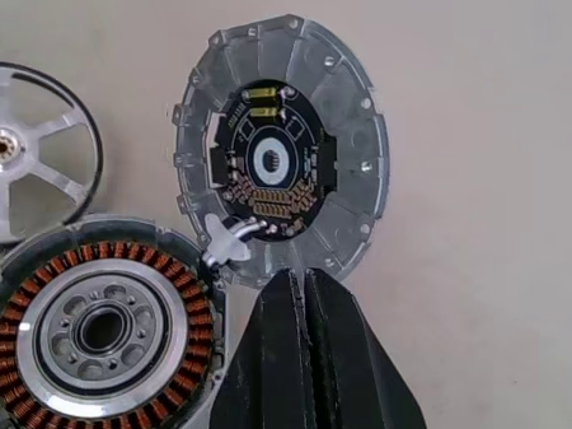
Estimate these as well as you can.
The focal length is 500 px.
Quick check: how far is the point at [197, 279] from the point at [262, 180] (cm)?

4.6 cm

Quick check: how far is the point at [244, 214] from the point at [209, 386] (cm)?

5.9 cm

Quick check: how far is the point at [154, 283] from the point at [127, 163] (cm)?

7.9 cm

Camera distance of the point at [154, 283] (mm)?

175 mm

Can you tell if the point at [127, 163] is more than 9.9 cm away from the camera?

yes

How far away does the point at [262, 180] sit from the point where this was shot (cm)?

16.0 cm

